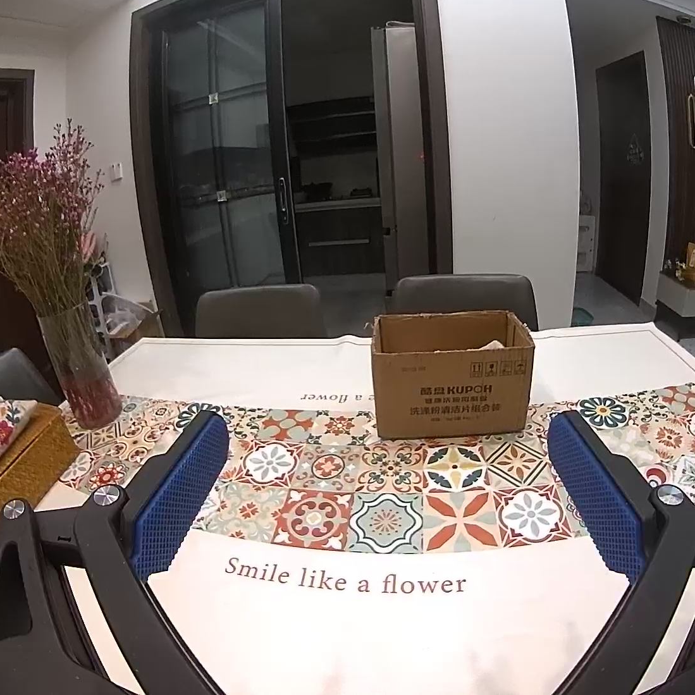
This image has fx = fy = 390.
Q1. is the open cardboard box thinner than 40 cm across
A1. Yes

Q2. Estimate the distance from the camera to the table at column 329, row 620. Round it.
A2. Approx. 30 cm

